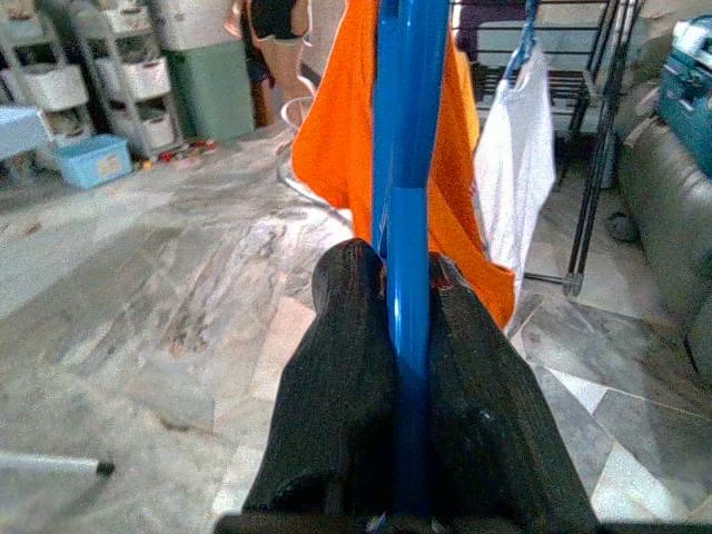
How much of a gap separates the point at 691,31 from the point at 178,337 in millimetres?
1622

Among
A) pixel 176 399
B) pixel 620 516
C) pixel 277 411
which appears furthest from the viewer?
pixel 176 399

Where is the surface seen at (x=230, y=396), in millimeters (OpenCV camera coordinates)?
(-309, 322, 1077)

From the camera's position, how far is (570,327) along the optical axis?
1.24 metres

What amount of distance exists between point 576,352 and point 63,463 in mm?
1191

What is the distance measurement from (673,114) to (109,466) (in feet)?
5.44

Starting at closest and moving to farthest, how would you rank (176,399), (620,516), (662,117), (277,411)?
(277,411) → (620,516) → (176,399) → (662,117)

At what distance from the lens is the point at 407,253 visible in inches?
2.87

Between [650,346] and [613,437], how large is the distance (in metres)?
0.34

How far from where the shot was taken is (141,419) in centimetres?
102.6

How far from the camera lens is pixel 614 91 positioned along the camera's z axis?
3.898 feet

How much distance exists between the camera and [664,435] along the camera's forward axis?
961mm

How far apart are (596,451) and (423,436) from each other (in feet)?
3.49

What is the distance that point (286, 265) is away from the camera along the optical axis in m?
1.53

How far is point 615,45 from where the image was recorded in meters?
1.18

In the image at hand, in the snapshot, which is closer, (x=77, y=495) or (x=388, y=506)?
(x=388, y=506)

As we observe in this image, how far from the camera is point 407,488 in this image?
0.207 ft

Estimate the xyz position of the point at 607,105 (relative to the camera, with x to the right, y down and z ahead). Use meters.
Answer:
(0.664, -0.422, 1.196)

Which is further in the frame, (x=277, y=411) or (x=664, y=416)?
(x=664, y=416)

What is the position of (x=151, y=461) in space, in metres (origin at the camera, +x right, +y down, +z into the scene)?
(-0.439, 0.419, 0.944)

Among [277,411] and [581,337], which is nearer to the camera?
[277,411]

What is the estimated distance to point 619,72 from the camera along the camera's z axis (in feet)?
3.85

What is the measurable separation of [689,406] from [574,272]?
44.4cm
